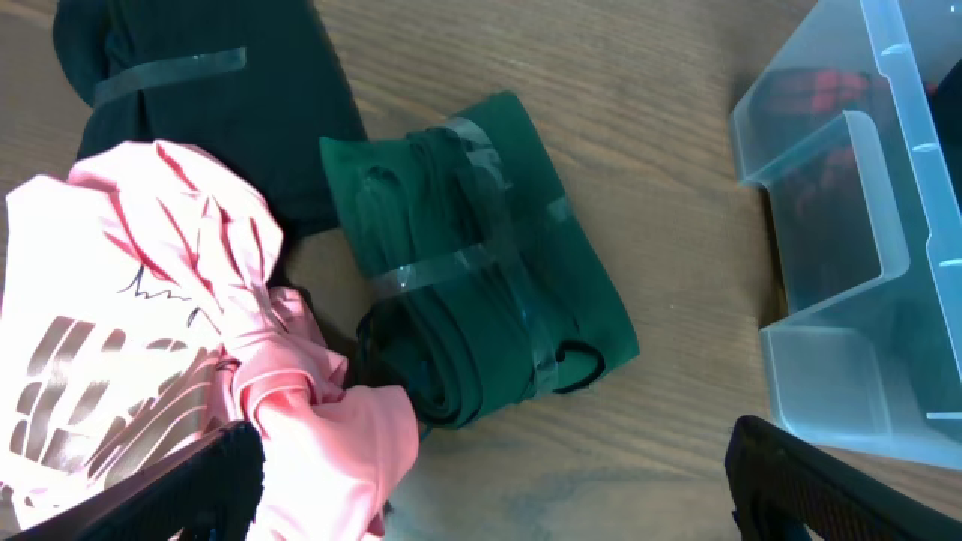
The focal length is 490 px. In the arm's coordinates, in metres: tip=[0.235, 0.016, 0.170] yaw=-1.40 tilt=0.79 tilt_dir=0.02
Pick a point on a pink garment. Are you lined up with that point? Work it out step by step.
Pink garment: at (158, 350)
Going straight down, the gripper lands at: (429, 435)
Offset right in the image ≈ -0.128 m
Offset up in the image ≈ 0.035 m
Image right, in the arm's axes = (cos(yaw), sin(yaw)) = (cos(-1.40), sin(-1.40)) = (0.170, -0.985)
Image up, in the arm's axes = (-sin(yaw), cos(yaw)) = (0.985, 0.170)
Move = offset right × image right + offset up × image up = -0.128 × (0.170, -0.985) + 0.035 × (0.985, 0.170) = (0.013, 0.132) m
New position = tip + move = (0.235, 0.016) + (0.013, 0.132) = (0.248, 0.148) m
Length of the move = √(0.013² + 0.132²) = 0.133 m
Lined up (within 0.02 m)? 0.133 ≥ 0.02, so no
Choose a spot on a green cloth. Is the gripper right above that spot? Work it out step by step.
Green cloth: at (418, 200)
Going straight down, the gripper lands at: (429, 435)
Offset right in the image ≈ -0.014 m
Offset up in the image ≈ 0.112 m
Image right, in the arm's axes = (cos(yaw), sin(yaw)) = (cos(-1.40), sin(-1.40)) = (0.170, -0.985)
Image up, in the arm's axes = (-sin(yaw), cos(yaw)) = (0.985, 0.170)
Move = offset right × image right + offset up × image up = -0.014 × (0.170, -0.985) + 0.112 × (0.985, 0.170) = (0.108, 0.033) m
New position = tip + move = (0.235, 0.016) + (0.108, 0.033) = (0.343, 0.049) m
Length of the move = √(0.108² + 0.033²) = 0.113 m
Lined up (within 0.02 m)? 0.113 ≥ 0.02, so no
